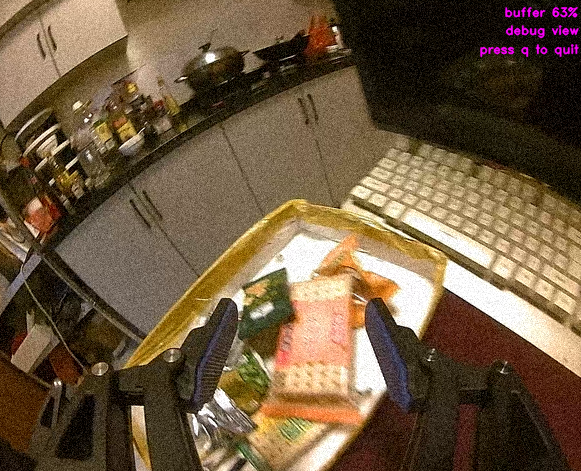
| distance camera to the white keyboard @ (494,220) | 20.1 centimetres |
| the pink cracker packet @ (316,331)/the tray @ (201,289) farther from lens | the tray |
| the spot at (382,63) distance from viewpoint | 26.5 centimetres |
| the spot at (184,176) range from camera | 87.0 centimetres |
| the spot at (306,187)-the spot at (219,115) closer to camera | the spot at (219,115) |
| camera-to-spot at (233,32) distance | 112.1 centimetres |
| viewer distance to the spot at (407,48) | 22.1 centimetres |
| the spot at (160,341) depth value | 22.3 centimetres |
